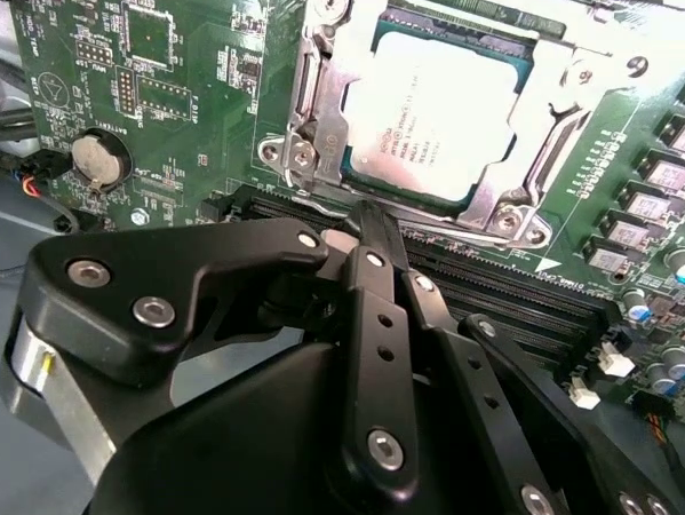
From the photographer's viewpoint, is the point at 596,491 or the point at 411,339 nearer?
the point at 596,491

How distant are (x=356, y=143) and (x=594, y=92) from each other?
0.220ft

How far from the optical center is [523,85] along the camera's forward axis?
0.400 ft

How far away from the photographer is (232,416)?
0.221ft

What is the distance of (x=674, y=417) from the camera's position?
18.4cm

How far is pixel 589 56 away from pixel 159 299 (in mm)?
119

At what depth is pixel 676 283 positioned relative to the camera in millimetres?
151

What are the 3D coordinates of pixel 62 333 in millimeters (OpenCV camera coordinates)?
(-43, 12, 69)

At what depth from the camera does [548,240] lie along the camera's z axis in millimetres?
153

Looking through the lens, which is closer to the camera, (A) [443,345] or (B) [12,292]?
(A) [443,345]

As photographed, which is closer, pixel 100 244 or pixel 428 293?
pixel 100 244

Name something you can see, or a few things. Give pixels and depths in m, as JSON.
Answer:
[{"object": "green motherboard", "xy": [168, 89], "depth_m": 0.153}, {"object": "cpu", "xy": [437, 116], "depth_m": 0.130}]

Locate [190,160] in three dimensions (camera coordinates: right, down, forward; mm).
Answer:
(-57, -36, 168)

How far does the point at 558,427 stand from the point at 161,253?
0.293ft

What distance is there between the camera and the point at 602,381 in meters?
0.16

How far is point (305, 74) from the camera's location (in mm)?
133

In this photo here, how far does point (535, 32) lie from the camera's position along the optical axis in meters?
0.12

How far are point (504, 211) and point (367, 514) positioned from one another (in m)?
0.11
